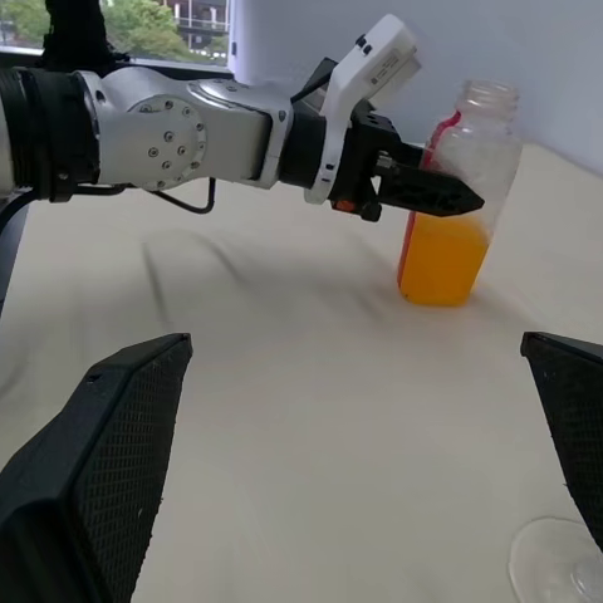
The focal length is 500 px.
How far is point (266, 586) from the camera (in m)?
0.188
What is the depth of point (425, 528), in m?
0.217
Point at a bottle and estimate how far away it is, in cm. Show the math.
Location: (474, 147)
Edge pixels: (434, 304), (490, 82)
Apparent span = √((490 - 434)² + (304 - 82)²) = 229 px
True span ≈ 15.3 cm
Depth = focal length × true span / apparent span = 500 × 15.3 / 229 = 33.4 cm
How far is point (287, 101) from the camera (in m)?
0.305
